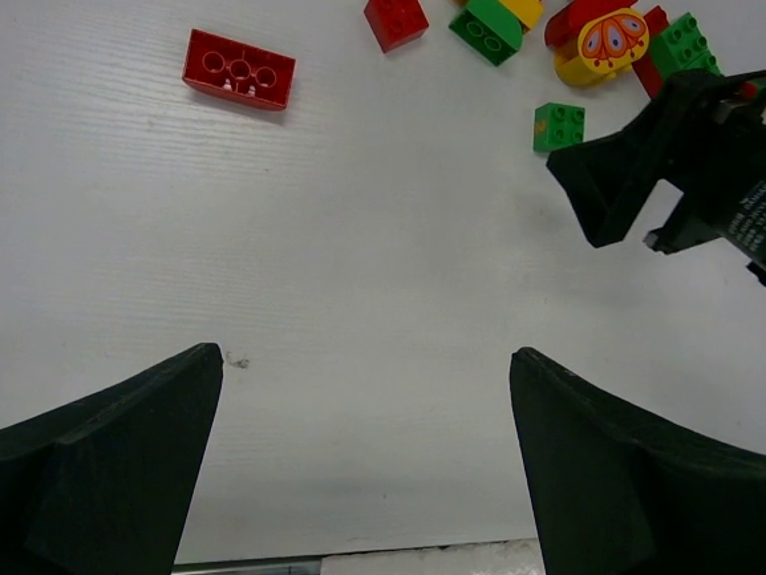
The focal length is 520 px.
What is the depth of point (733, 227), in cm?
24.7
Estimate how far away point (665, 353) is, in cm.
43.7
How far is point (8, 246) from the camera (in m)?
0.31
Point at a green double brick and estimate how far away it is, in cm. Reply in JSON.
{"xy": [680, 49], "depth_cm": 37.8}
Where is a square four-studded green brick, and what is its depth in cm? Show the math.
Position in the image: (485, 24)
Edges: (464, 6), (517, 51)
Apparent span = √((517 − 464)² + (51 − 6)²) = 70 px
Physical span ≈ 4.6 cm
Depth = focal length × physical span / apparent span = 520 × 4.6 / 70 = 34.2 cm
